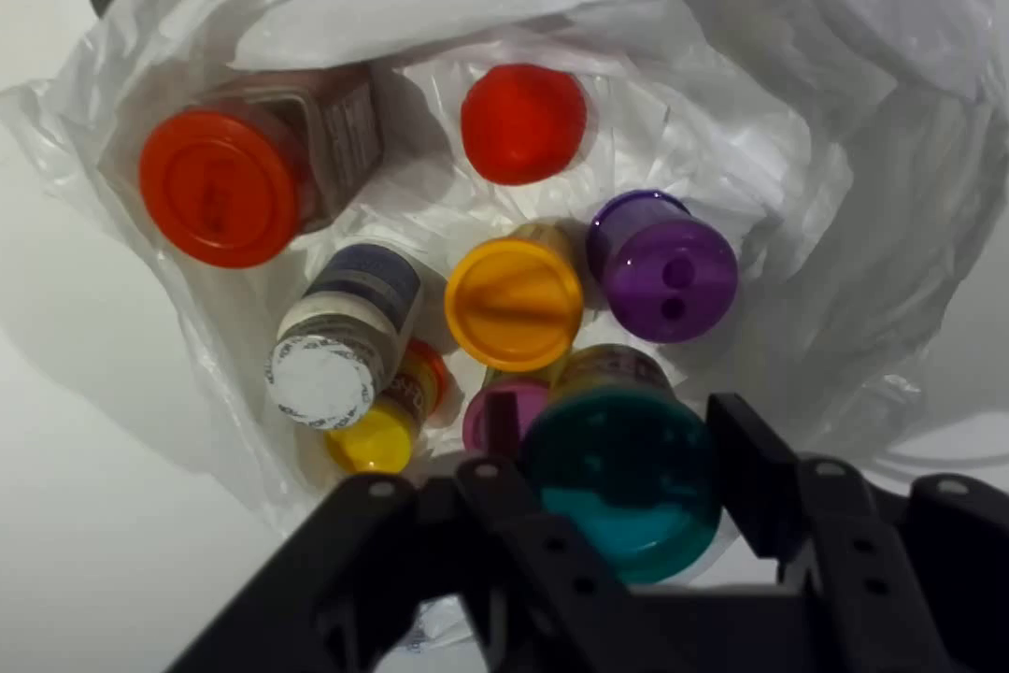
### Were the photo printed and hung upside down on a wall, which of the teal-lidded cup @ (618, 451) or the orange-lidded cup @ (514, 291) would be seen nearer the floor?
The orange-lidded cup.

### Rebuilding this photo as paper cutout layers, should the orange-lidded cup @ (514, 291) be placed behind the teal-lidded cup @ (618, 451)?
Yes.

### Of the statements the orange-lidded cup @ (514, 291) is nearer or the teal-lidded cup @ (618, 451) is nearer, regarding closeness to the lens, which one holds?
The teal-lidded cup is nearer.

